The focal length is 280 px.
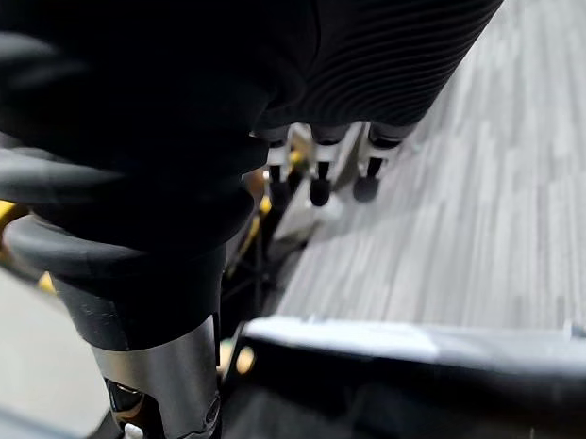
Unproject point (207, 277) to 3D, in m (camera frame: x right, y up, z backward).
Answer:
(-0.022, -0.015, -0.071)

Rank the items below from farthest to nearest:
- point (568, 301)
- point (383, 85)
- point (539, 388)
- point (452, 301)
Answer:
1. point (452, 301)
2. point (568, 301)
3. point (539, 388)
4. point (383, 85)

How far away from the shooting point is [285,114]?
77mm

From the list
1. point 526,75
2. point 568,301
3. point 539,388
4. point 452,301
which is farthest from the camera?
point 526,75

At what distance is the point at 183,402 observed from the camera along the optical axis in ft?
0.252

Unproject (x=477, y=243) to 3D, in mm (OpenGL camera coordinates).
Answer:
(472, -63, -754)

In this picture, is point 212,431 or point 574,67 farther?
point 574,67

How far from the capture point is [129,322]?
6.3 centimetres

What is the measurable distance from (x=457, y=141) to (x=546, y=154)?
0.351 m

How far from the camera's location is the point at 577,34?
2.950ft

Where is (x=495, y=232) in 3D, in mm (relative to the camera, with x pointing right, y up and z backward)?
(505, -33, -734)

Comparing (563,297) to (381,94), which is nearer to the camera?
(381,94)

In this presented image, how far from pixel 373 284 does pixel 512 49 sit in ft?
3.460

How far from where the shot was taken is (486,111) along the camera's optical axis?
1043mm

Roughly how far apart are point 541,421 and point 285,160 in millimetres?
139

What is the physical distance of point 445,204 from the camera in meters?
0.926

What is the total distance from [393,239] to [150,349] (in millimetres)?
1029

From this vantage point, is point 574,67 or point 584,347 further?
point 574,67

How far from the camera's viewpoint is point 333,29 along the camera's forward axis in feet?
0.167

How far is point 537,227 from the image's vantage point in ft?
2.152

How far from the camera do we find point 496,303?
624mm

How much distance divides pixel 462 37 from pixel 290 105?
0.037 m

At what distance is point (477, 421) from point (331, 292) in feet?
3.408
